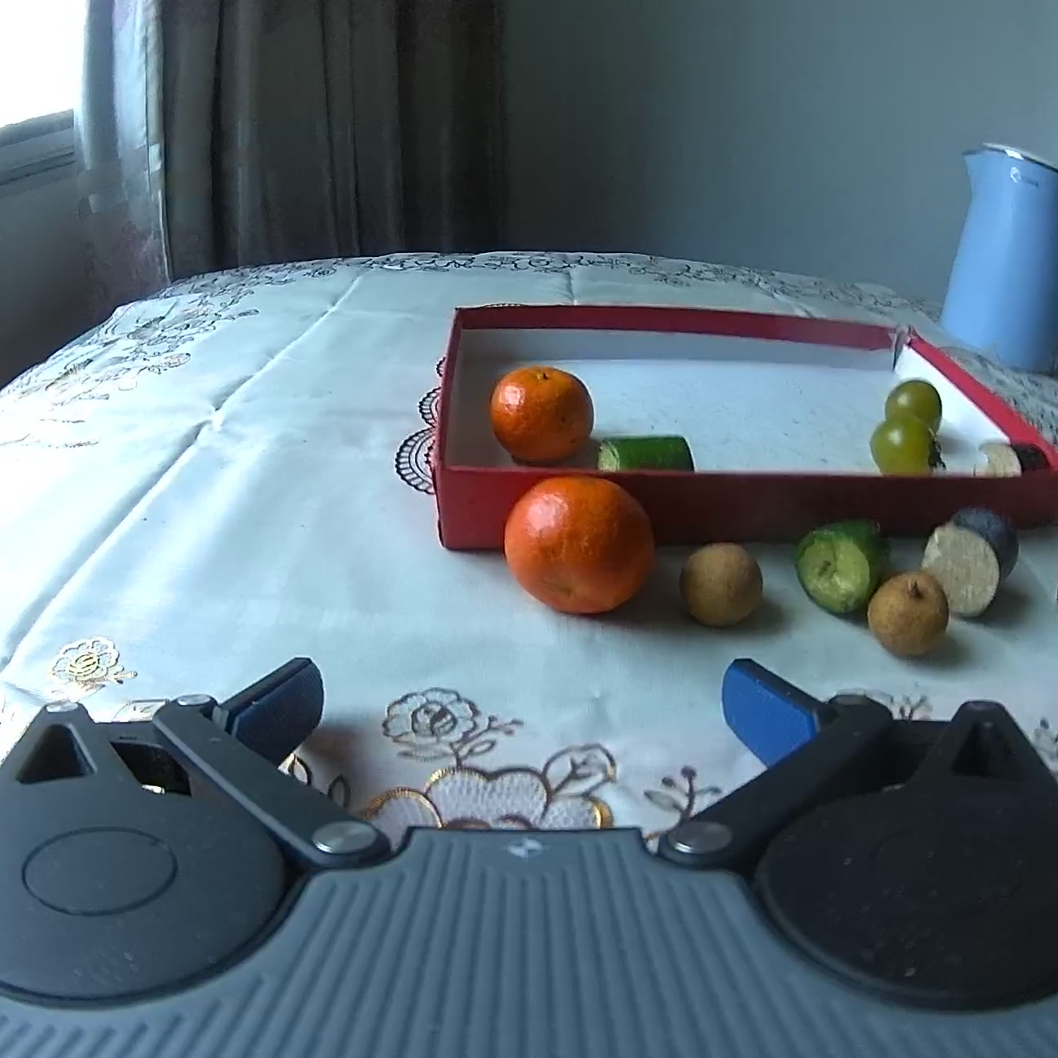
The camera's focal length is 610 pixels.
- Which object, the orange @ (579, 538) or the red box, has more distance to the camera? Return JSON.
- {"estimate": "red box"}
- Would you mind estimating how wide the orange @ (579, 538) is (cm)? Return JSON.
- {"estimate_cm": 4.4}
